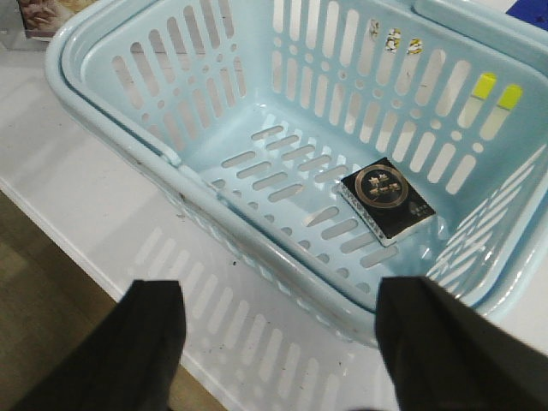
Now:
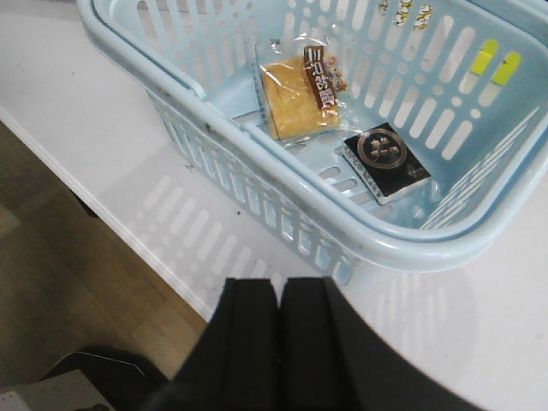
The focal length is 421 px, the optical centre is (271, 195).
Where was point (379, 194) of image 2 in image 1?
[382, 236]
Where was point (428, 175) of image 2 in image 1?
[433, 212]
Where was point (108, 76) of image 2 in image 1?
hidden
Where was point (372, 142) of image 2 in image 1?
[371, 180]
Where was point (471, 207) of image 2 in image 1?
[478, 275]
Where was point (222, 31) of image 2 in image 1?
[206, 75]
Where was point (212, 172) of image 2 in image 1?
[204, 223]
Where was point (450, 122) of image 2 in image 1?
[452, 157]
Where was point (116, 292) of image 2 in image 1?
hidden
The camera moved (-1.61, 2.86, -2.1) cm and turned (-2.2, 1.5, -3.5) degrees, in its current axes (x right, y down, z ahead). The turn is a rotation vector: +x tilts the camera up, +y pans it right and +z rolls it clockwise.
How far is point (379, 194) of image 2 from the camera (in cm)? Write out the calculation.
Match in image 1: (382, 236)
Lens distortion: small
Corrected for the turn = (382, 236) rotated by (2.2, -1.5, 3.5) degrees = (368, 226)
Shift in y = 226 - 194 = 32 px
Pixels from centre = 226 - 195 = 31 px
Depth = (focal length · move down - pixels from centre · move ahead) / shift = (421 · 2.86 - 31 · (-2.1)) / 32 = (1204.06 - (-65.1)) / 32 = 1269.16 / 32 = 39.7 cm
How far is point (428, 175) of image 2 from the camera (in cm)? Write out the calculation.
Match in image 1: (433, 212)
Lens distortion: small
Corrected for the turn = (433, 212) rotated by (2.2, -1.5, 3.5) degrees = (419, 205)
Shift in y = 205 - 175 = 30 px
Pixels from centre = 205 - 195 = 10 px
Depth = (focal length · move down - pixels from centre · move ahead) / shift = (421 · 2.86 - 10 · (-2.1)) / 30 = (1204.06 - (-21)) / 30 = 1225.06 / 30 = 40.8 cm
